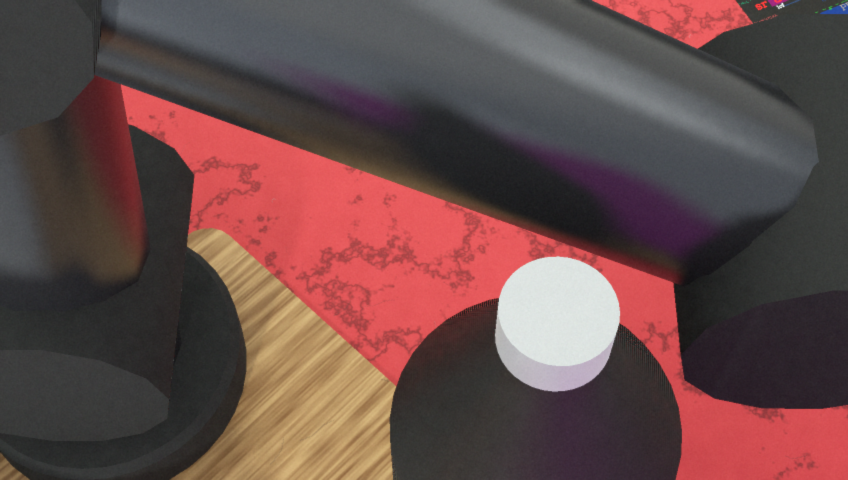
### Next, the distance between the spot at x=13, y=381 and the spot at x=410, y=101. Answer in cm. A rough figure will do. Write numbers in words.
twenty-four centimetres

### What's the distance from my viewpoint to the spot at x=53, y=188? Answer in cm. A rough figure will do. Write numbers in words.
forty-two centimetres

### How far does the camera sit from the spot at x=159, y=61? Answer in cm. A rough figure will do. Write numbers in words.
thirty-four centimetres

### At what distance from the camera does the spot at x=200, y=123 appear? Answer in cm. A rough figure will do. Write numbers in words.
seventy-one centimetres

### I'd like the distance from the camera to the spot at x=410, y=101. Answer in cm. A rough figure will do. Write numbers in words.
thirty-six centimetres

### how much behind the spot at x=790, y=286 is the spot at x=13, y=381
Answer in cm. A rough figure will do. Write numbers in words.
eleven centimetres

